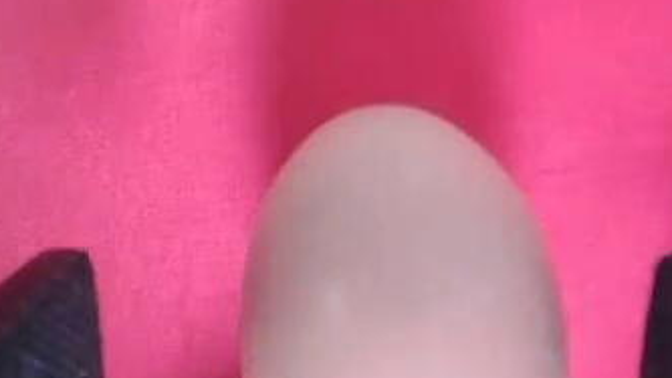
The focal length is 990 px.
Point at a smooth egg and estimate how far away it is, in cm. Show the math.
Pixel: (406, 328)
Edge pixels: (243, 338), (564, 338)
Apparent span = 564 - 243 = 321 px
Physical span ≈ 3.8 cm
Distance = focal length × physical span / apparent span = 990 × 3.8 / 321 = 11.7 cm
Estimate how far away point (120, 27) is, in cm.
14.6
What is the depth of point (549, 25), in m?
0.150
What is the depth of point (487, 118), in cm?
14.9
